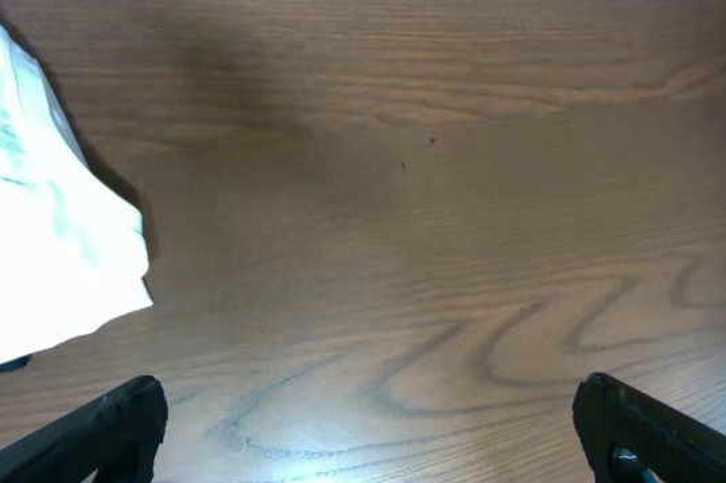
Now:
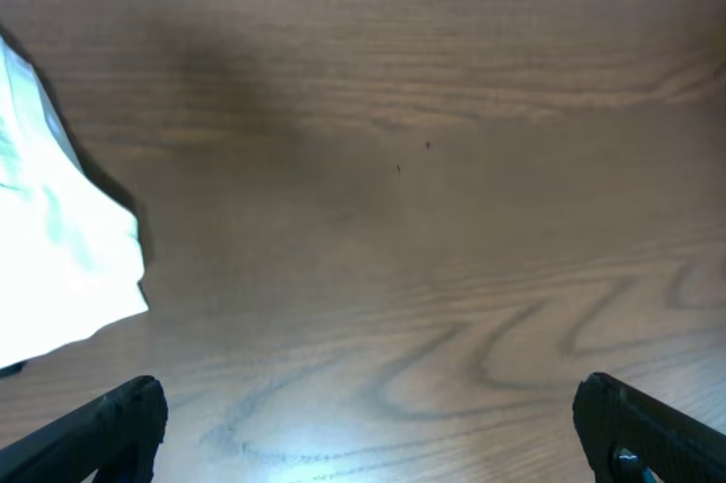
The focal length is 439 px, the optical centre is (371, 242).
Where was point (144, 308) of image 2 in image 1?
[149, 303]
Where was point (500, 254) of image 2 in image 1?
[504, 251]
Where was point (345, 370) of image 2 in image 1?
[349, 366]
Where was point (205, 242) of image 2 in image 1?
[209, 238]
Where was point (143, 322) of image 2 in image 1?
[148, 316]
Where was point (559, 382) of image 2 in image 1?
[564, 379]
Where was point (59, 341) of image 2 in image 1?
[64, 335]
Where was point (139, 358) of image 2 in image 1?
[144, 352]
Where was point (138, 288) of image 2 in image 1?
[142, 283]
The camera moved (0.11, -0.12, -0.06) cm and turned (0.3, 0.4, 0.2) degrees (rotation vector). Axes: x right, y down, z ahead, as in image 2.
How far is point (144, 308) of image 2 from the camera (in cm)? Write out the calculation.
Same point in image 1: (149, 303)
Lens distortion: small
Without the rotation = (149, 303) rotated by (-0.3, -0.4, -0.2) degrees = (145, 306)
Parallax in y = 306 − 308 = -2 px, too small to triangulate
Estimated depth ≈ 31.1 cm
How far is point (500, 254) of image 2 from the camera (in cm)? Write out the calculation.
Same point in image 1: (504, 251)
Lens distortion: small
Without the rotation = (504, 251) rotated by (-0.3, -0.4, -0.2) degrees = (501, 253)
Parallax in x = 501 − 500 = 1 px, too small to triangulate
Estimated depth ≈ 40.3 cm
